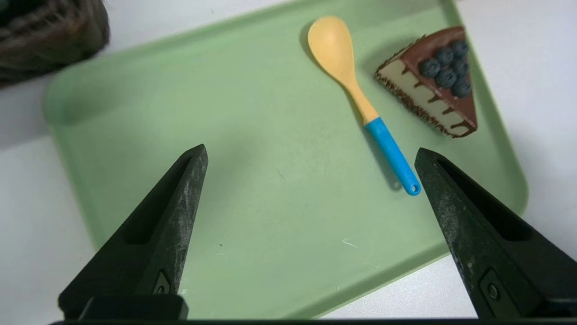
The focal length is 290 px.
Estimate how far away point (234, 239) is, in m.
0.251
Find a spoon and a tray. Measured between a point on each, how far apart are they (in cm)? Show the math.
Spoon: at (361, 99), depth ≈ 26.6 cm
Tray: at (135, 136), depth ≈ 24.6 cm
Gap in the image plane ≈ 20.0 cm
Depth gap = 26.6 − 24.6 = 2.0 cm
Distance = √(gap in the image plane² + depth gap²) = √(20.0² + 2.0²) = 20.1 cm
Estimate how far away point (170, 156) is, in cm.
24.9
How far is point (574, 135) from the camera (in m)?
0.305
